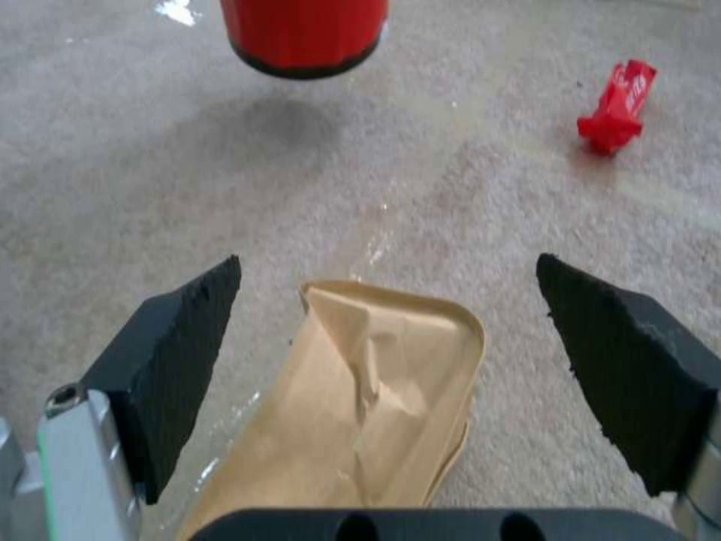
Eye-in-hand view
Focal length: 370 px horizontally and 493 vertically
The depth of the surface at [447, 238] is 12.5 in.
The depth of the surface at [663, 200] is 13.9 in.
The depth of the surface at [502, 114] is 17.9 in.
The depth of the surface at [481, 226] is 12.9 in.
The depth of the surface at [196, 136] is 16.8 in.
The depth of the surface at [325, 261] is 11.8 in.
